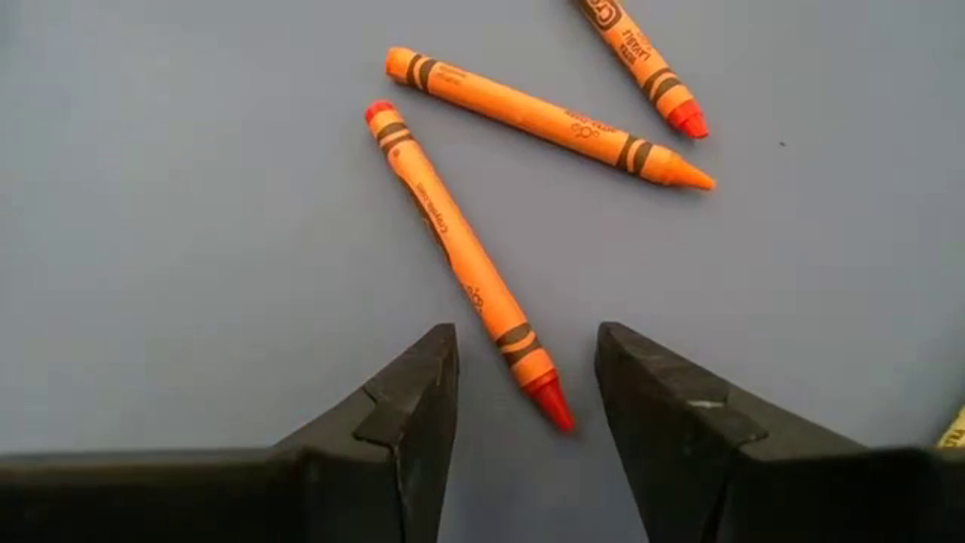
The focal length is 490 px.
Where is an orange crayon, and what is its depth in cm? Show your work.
Position in the image: (564, 127)
Endpoints: (387, 59), (713, 186)
Span in the image = sqrt((713 - 387)**2 + (186 - 59)**2) = 350 px
Real span ~ 9.1 cm
Depth = focal length * real span / span in the image = 490 * 9.1 / 350 = 12.7 cm
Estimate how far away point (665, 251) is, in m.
0.12
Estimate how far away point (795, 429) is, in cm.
6.2
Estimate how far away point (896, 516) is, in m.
0.04
